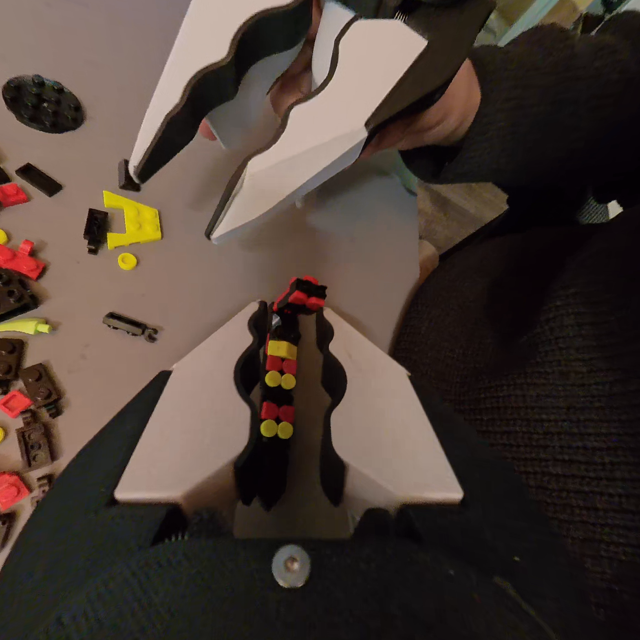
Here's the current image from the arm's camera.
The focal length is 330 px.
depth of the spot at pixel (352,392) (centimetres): 8.8
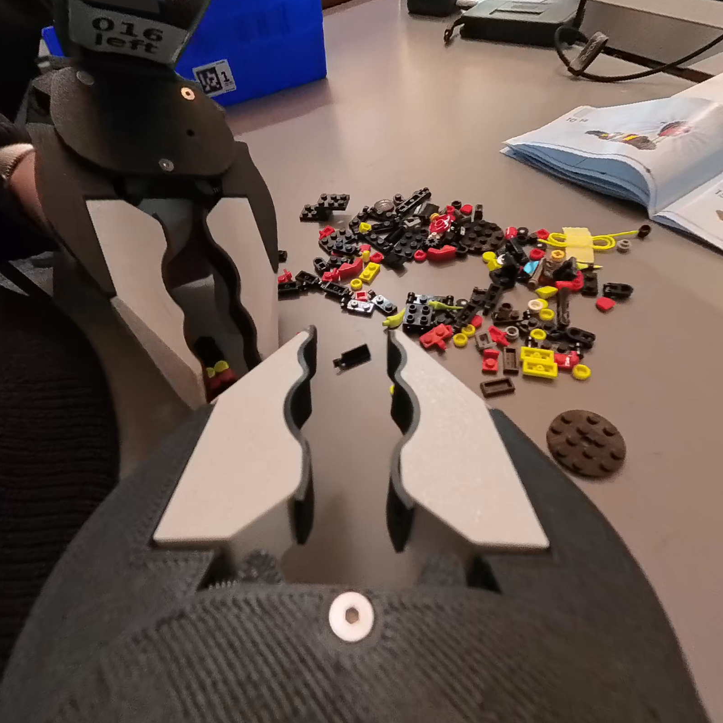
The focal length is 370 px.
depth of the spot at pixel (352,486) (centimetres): 17.6
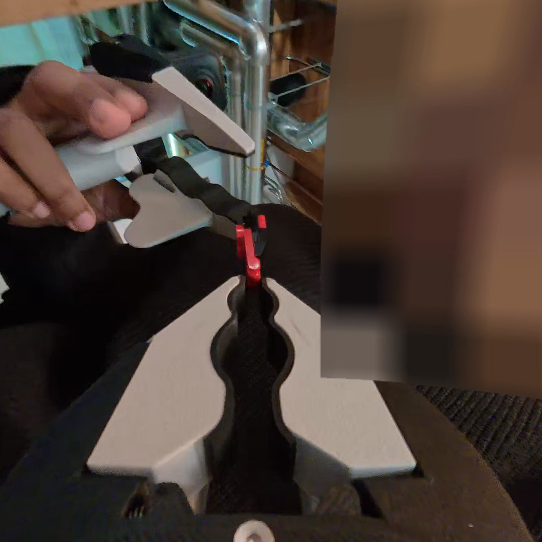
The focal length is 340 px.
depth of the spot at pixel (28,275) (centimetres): 28.6
